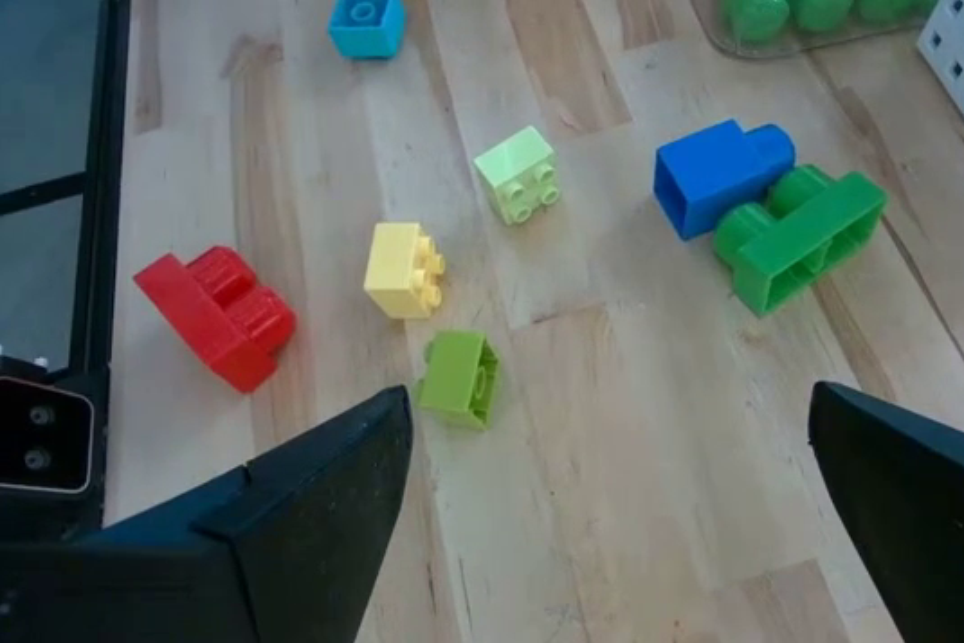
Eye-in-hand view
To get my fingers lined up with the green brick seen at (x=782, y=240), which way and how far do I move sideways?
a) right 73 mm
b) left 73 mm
a
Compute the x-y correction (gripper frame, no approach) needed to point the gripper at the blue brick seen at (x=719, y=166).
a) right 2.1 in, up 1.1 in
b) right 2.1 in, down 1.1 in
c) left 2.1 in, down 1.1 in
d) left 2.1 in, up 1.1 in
a
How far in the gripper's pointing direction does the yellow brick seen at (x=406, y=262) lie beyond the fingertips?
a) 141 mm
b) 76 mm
a
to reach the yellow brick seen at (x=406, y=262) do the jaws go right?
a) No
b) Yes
a
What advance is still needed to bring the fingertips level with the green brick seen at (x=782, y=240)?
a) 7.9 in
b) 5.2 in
b
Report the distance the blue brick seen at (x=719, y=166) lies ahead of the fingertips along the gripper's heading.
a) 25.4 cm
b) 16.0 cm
b
